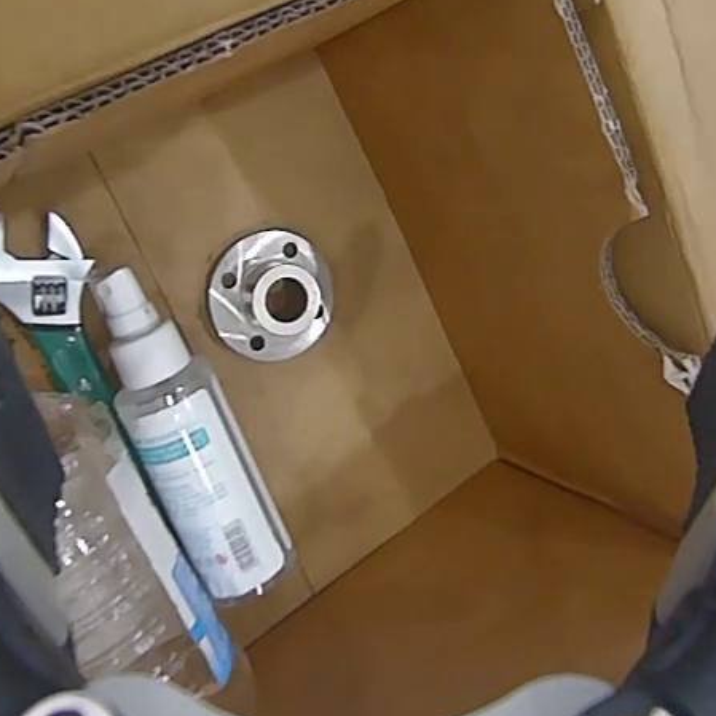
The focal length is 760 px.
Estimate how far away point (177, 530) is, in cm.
29.3
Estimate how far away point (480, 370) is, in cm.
35.6
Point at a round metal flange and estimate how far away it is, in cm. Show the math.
Position in the image: (267, 287)
Opposite edges: (270, 228), (270, 361)
Size in the image = 361 - 228 = 133 px
Actual size ~ 5.5 cm
Depth = focal length * actual size / size in the image = 760 * 5.5 / 133 = 31.4 cm
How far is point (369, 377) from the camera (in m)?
0.349
